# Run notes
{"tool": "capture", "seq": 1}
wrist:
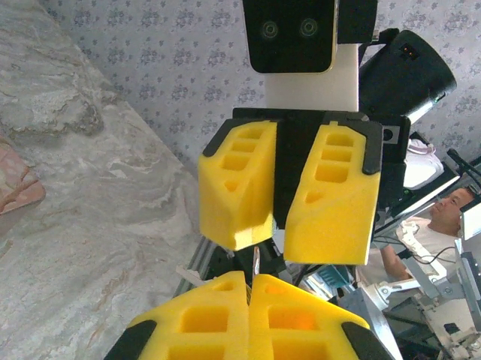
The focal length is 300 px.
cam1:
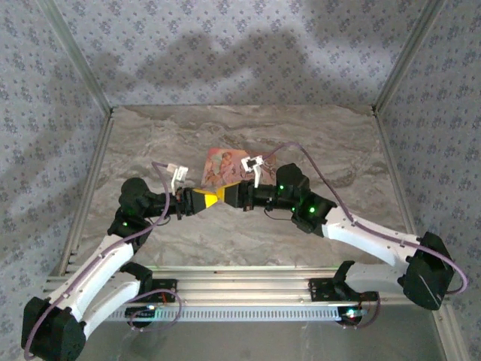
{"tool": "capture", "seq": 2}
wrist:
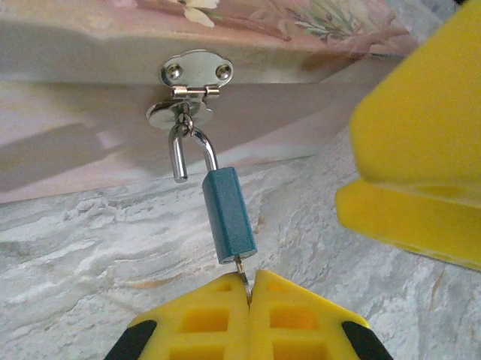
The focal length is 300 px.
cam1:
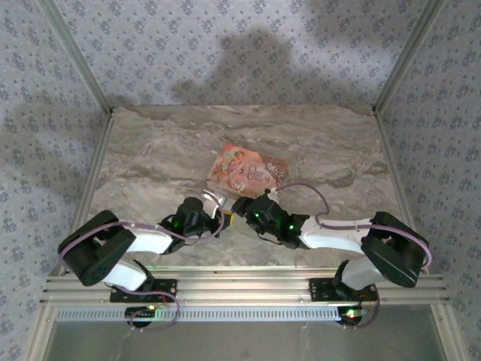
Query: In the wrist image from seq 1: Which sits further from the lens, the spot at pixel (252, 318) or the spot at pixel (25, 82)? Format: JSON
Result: {"result": "spot at pixel (25, 82)"}
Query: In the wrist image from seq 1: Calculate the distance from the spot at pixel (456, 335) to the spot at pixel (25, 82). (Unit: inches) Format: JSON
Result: {"result_in": 153.4}
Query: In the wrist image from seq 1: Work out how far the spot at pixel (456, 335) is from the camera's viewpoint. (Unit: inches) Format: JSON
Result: {"result_in": 115.3}
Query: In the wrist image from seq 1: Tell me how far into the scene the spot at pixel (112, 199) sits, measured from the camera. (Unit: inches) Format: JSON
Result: {"result_in": 18.6}
